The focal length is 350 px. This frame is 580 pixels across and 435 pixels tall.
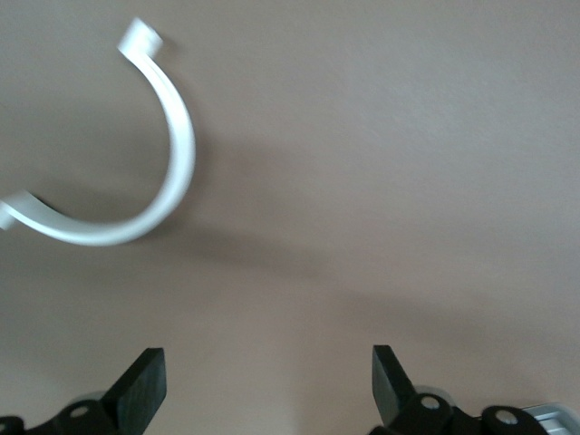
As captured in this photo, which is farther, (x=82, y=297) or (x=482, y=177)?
(x=82, y=297)

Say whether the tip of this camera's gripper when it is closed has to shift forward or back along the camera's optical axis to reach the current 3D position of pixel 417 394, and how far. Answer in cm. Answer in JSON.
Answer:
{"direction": "back", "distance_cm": 5.1}

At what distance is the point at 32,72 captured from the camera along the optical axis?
0.262 m

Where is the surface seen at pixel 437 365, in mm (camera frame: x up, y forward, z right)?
(-143, 346, 143)

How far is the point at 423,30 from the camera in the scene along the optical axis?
0.850 ft

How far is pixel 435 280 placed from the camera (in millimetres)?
319

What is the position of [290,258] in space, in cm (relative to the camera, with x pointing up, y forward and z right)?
(-3.3, 31.0, -0.2)

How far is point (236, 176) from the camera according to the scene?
0.288 m

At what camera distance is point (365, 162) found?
287 millimetres

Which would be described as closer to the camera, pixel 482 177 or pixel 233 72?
pixel 233 72

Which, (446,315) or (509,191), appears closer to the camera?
(509,191)

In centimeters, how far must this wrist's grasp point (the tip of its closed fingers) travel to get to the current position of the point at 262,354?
18.7

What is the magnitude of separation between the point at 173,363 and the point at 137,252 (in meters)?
0.118

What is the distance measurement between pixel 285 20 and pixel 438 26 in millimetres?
113

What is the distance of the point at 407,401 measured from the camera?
0.361ft

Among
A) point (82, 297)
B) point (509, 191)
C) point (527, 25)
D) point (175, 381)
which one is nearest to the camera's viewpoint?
point (527, 25)

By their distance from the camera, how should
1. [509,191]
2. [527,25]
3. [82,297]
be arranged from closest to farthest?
[527,25]
[509,191]
[82,297]

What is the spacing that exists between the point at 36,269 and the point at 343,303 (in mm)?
276

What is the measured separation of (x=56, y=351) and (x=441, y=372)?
376 millimetres

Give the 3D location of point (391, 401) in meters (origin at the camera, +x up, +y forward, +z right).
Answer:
(-0.061, 0.119, 0.034)

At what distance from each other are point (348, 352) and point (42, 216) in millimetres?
293

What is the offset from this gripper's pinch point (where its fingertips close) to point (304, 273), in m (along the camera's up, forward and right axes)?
(0.016, 0.150, 0.021)

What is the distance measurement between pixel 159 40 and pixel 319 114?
0.129 meters

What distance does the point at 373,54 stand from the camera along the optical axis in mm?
263

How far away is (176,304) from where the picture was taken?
321mm

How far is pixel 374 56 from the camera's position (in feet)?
0.865

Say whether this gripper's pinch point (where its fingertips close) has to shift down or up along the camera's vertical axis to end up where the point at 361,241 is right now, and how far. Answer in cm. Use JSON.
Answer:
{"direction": "up", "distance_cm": 4.5}
